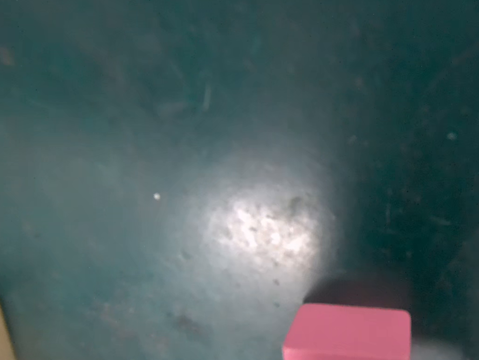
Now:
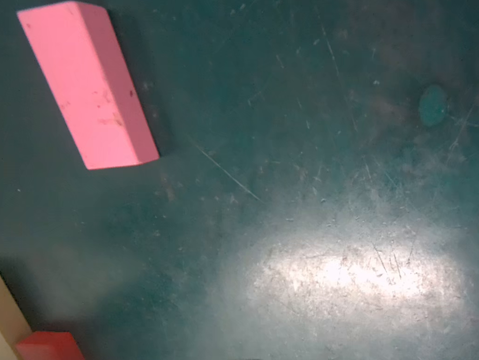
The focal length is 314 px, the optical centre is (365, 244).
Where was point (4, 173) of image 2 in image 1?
[129, 134]
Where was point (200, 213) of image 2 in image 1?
out of view
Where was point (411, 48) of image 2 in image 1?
out of view
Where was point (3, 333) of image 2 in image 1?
out of view
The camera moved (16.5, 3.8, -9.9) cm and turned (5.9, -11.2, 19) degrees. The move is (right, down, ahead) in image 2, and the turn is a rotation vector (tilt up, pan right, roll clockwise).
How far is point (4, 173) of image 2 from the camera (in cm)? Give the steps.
Same point in image 1: (129, 134)
Lens distortion: small, but non-square pixels can throw off triangulation
Estimated depth ≈ 17.9 cm
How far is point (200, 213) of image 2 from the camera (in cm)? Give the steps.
Same point in image 1: out of view, so can't triangulate
Estimated depth ≈ 17.2 cm
